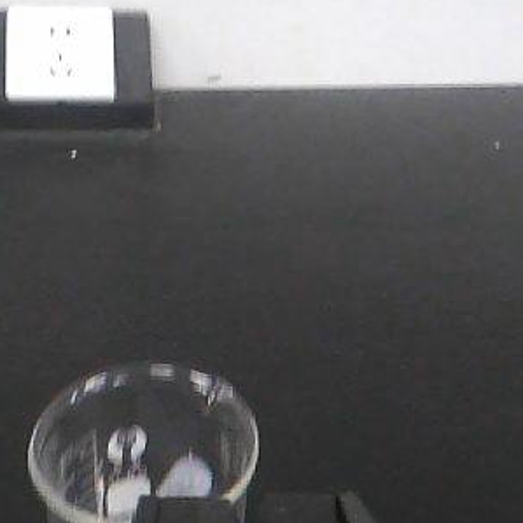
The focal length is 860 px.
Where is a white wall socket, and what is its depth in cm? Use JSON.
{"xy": [58, 46], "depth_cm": 69.9}
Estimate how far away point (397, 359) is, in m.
0.481
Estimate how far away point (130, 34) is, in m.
0.715
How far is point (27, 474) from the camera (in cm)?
40.1
